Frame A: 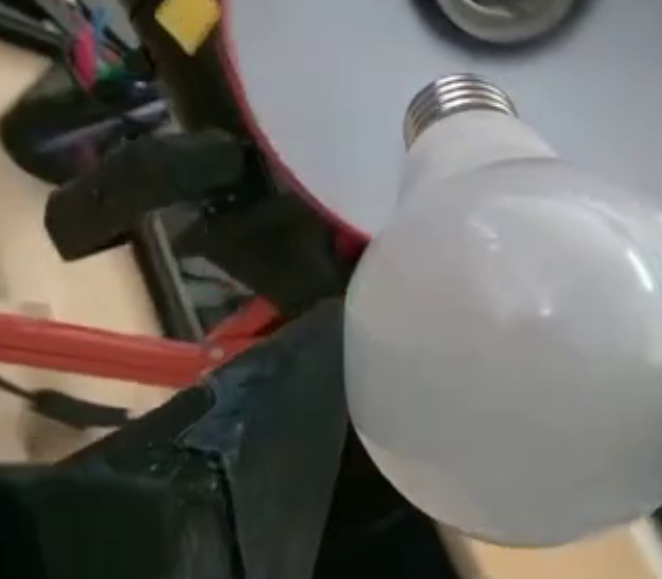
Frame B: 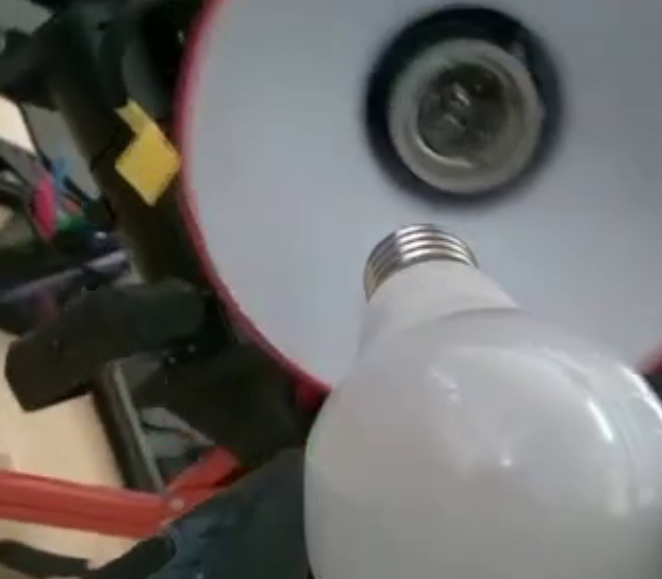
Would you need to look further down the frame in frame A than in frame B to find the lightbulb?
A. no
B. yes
A. no
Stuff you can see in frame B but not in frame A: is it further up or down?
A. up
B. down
A. up
